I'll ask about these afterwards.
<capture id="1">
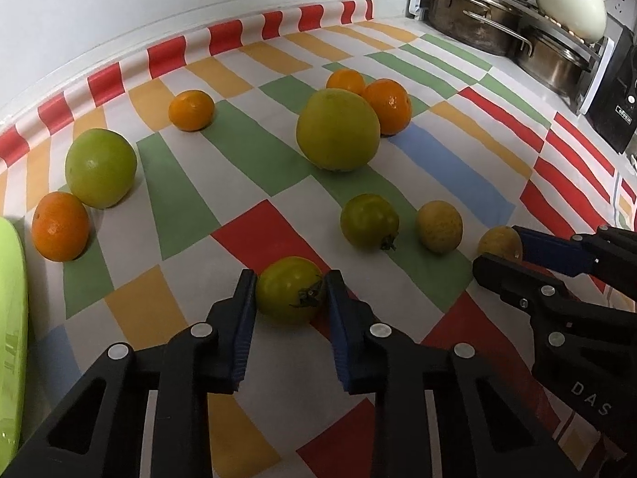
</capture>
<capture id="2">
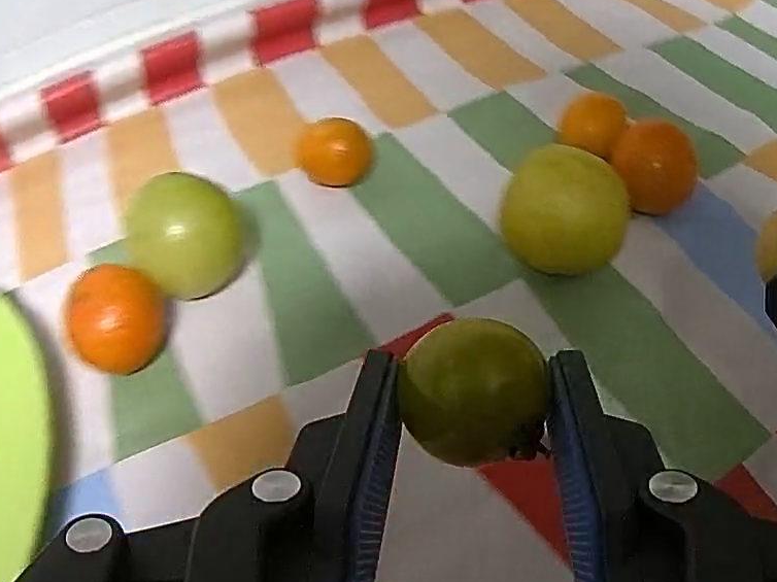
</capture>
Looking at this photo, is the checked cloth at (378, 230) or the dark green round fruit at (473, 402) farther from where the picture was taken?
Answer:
Farther: the checked cloth
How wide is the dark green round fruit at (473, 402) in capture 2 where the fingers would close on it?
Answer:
28 mm
